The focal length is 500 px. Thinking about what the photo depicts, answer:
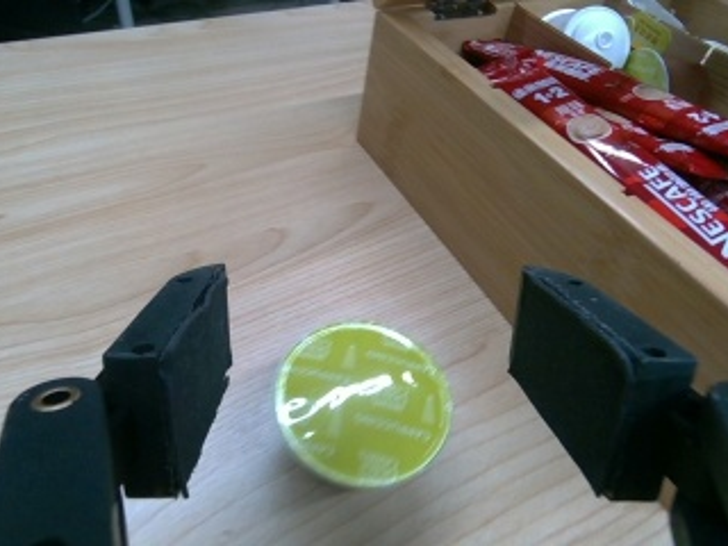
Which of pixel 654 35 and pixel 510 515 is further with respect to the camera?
pixel 654 35

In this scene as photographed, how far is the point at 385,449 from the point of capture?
0.449 ft

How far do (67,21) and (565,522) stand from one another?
5.296ft

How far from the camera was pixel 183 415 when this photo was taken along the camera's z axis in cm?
6.6

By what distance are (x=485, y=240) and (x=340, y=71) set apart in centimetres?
19.2

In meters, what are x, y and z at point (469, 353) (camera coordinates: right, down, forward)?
(0.043, 0.033, 0.207)

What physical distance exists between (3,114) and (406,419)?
0.280m

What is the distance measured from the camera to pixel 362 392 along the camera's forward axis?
146 mm

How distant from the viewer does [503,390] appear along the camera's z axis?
198mm

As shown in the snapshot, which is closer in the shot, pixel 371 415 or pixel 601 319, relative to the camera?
pixel 601 319

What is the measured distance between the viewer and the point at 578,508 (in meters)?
0.172

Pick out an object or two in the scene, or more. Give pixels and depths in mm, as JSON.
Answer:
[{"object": "green capsule", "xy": [362, 403], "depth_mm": 143}]

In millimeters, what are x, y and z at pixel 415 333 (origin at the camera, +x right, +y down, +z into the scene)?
(21, 25, 209)

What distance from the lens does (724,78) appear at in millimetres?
257

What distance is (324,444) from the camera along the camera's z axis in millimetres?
134

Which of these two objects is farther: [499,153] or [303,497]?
[499,153]

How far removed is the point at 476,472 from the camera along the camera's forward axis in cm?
17.5

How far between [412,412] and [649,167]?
0.115 m
